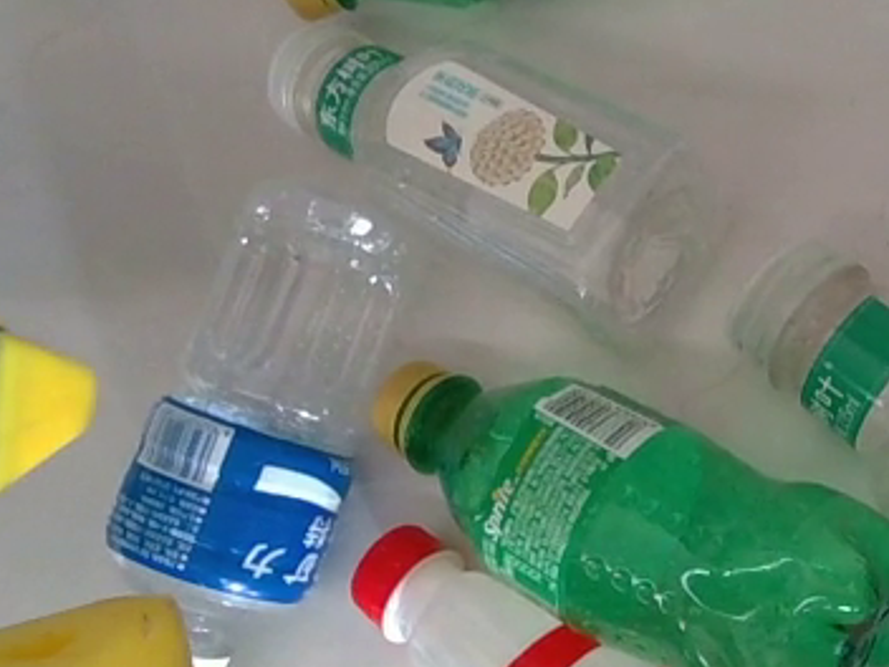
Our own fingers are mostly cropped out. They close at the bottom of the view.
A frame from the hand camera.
Input: Looking at the image, does the green bottle sit to the right of the end effector? Return a boolean.
Output: True
Input: From the fingertips, how far forward (along the gripper axis) is the green bottle?
Output: Approximately 11.5cm
